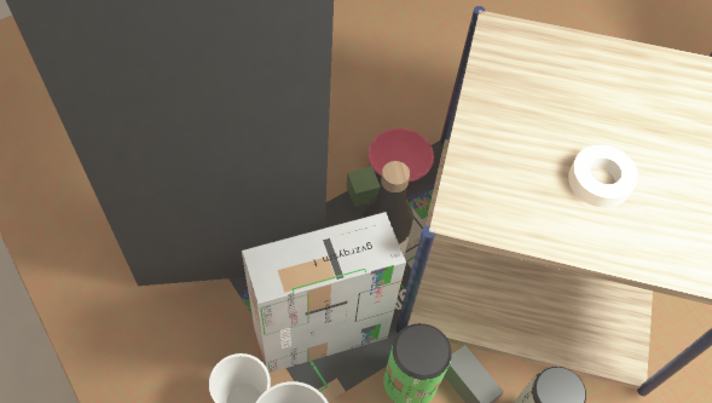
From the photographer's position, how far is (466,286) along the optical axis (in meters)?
1.02

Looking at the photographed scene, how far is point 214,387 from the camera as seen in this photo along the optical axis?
2.881 ft

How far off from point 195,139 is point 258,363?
28.8 cm

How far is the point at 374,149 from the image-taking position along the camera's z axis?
1.12 meters

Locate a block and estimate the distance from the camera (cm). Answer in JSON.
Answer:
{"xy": [362, 185], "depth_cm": 106.3}

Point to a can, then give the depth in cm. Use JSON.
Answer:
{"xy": [416, 364], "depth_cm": 84.7}

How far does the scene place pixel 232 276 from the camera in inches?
39.97

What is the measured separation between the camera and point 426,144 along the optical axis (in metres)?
1.12

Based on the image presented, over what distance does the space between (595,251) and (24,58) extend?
905 mm

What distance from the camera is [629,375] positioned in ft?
3.18

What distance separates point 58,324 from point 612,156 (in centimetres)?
69.6

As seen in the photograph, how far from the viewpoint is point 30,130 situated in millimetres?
1126

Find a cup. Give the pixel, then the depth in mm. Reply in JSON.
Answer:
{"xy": [238, 385], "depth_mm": 942}

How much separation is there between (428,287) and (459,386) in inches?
5.49

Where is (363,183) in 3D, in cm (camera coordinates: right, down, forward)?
(1.0, -2.5, 106.5)

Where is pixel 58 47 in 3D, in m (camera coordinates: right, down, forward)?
(-0.240, -0.124, 0.618)

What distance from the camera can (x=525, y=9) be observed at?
129.9cm
